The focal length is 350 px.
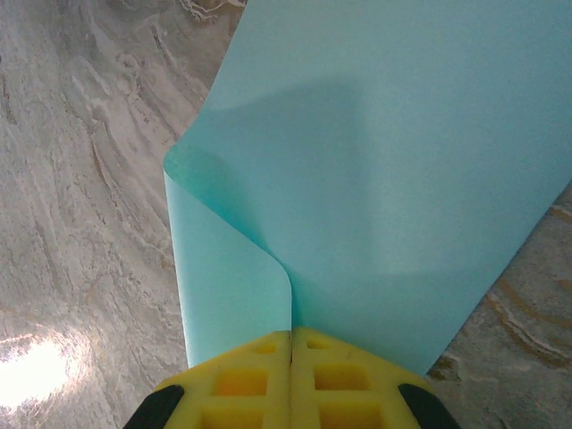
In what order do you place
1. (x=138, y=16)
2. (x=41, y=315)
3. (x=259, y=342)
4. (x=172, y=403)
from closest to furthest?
(x=172, y=403) < (x=259, y=342) < (x=138, y=16) < (x=41, y=315)

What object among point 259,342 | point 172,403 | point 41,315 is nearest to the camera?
point 172,403

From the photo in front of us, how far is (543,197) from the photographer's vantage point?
2.71 inches

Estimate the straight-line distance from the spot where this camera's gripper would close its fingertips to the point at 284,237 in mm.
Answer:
30

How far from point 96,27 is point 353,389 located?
17.2cm

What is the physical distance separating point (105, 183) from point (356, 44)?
4.47 inches

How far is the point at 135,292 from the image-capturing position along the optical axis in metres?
0.134

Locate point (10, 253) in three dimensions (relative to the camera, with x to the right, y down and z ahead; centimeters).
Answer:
(-15.2, 2.1, 18.9)

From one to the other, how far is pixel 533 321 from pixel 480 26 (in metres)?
0.063

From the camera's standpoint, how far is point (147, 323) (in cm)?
13.0

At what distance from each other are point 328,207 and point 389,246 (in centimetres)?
1.9

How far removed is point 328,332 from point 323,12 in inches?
3.37

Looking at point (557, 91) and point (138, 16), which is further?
point (138, 16)

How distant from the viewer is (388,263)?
8.4cm

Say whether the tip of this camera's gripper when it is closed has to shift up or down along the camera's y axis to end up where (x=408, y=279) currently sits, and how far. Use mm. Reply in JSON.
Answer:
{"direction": "up", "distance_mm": 20}

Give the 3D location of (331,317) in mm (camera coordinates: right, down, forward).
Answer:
(11, 27, 91)

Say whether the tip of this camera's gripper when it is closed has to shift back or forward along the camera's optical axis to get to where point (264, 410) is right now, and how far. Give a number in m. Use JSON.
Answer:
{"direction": "back", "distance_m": 0.037}

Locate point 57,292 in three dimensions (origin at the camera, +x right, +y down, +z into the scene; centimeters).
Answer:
(-10.8, 3.7, 16.3)

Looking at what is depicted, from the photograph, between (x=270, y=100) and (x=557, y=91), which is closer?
(x=557, y=91)

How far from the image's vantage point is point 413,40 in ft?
0.268

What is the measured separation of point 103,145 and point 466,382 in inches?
5.96

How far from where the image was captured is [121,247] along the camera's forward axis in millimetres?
138

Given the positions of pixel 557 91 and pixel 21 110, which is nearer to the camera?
pixel 557 91

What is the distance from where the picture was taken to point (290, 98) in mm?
99

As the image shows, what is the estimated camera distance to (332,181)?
9.2cm

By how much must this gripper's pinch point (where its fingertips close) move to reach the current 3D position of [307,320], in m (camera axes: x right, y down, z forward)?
(0.005, -0.007, 0.001)

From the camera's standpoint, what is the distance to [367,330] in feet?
0.283
